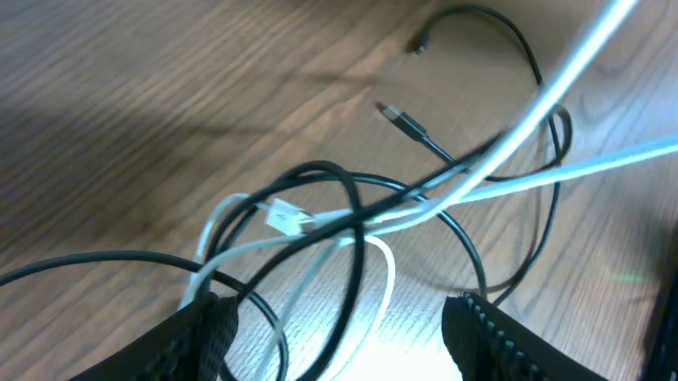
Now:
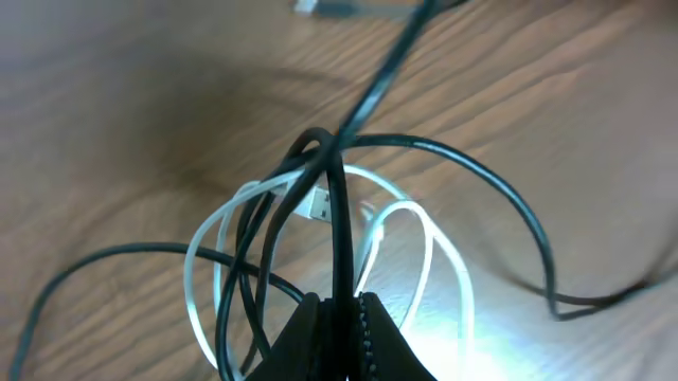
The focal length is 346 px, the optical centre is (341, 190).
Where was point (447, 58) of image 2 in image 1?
[235, 102]
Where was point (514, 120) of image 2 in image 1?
[310, 149]
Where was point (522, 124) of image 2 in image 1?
[318, 151]
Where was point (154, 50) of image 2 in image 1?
out of view
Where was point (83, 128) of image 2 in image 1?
out of view
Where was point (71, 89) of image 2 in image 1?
out of view
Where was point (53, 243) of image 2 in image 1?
out of view
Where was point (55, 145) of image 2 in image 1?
out of view
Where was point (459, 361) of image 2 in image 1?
out of view
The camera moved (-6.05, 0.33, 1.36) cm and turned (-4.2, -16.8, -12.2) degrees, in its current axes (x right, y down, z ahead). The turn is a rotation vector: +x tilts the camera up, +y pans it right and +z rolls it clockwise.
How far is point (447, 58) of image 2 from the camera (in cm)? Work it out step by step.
In image 1: (235, 102)
Lens distortion: small
Without the rotation = (235, 102) rotated by (4.2, 16.8, 12.2) degrees = (361, 69)
Shift in x = 361 - 447 = -86 px
Pixels from centre = 361 - 341 = 20 px
Depth = (focal length · move right - pixels from centre · move ahead) / shift = (346 · (-6.05) - 20 · 1.36) / (-86) = (-2093.3 - 27.2) / (-86) = -2120.5 / (-86) = 24.7 cm
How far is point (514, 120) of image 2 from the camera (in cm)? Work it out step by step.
In image 1: (310, 149)
Lens distortion: small
Without the rotation = (310, 149) rotated by (4.2, 16.8, 12.2) degrees = (425, 127)
Shift in x = 425 - 514 = -89 px
Pixels from centre = 425 - 341 = 84 px
Depth = (focal length · move right - pixels from centre · move ahead) / shift = (346 · (-6.05) - 84 · 1.36) / (-89) = (-2093.3 - 114.24) / (-89) = -2207.54 / (-89) = 24.8 cm
